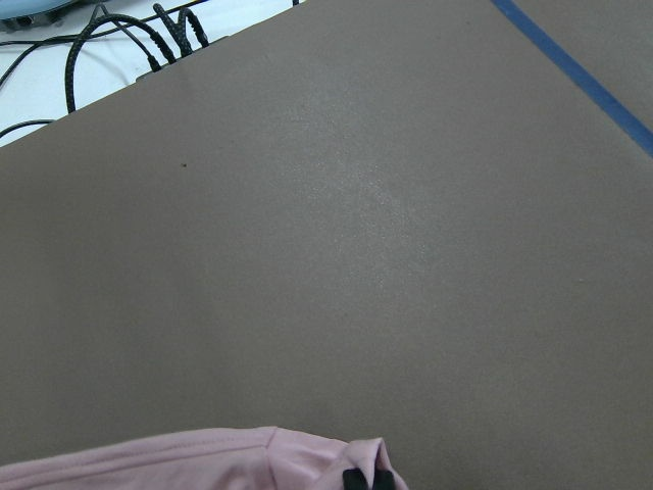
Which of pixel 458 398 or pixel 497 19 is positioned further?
pixel 497 19

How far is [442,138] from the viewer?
0.841 ft

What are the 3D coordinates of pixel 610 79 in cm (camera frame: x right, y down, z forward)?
(15.6, -9.0, 25.9)

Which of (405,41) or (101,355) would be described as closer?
(101,355)

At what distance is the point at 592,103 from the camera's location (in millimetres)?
254

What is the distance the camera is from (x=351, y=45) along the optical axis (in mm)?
294

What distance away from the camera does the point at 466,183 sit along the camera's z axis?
24.3 cm

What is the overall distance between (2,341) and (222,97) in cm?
17.9

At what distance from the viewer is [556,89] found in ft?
0.85

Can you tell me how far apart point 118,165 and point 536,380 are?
24.7 cm

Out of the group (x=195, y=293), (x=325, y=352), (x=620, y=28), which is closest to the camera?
(x=325, y=352)

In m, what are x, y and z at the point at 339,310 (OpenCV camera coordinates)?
(0.005, 0.032, 0.221)

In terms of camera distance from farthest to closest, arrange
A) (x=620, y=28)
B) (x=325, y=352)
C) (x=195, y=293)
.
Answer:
(x=620, y=28) > (x=195, y=293) > (x=325, y=352)

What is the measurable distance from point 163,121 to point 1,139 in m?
0.19

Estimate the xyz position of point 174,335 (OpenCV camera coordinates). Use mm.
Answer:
(-73, 44, 227)

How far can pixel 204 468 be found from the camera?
0.19 metres

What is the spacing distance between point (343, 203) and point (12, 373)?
18.3cm

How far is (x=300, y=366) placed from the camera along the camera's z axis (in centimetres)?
21.2

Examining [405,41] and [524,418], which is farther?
[405,41]

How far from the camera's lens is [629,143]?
9.47 inches

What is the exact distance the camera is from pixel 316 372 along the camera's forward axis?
210 millimetres

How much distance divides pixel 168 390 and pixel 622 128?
0.26 metres

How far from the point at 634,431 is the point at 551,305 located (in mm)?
57
